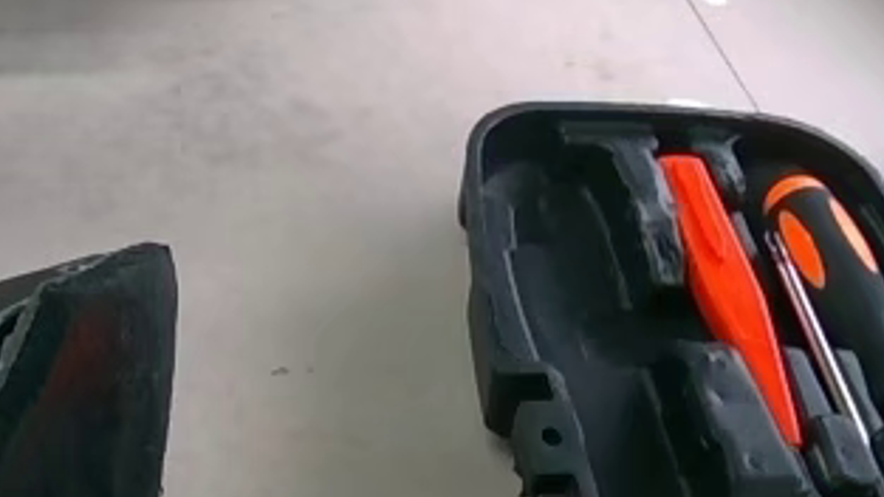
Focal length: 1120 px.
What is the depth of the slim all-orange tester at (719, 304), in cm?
32.5
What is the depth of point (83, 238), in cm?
30.5
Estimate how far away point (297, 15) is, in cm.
39.6
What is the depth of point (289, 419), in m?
0.28
